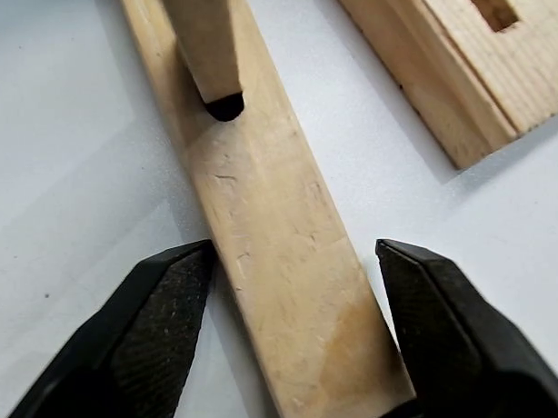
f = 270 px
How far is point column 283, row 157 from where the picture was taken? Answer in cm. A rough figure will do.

About 9 centimetres

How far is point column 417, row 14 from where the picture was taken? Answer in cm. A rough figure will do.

About 10 centimetres

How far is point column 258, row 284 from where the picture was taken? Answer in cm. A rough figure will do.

About 8 centimetres

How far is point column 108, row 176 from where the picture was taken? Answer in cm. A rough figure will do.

About 10 centimetres

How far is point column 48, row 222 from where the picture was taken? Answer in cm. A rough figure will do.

About 10 centimetres

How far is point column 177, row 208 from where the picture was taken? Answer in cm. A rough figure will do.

About 10 centimetres

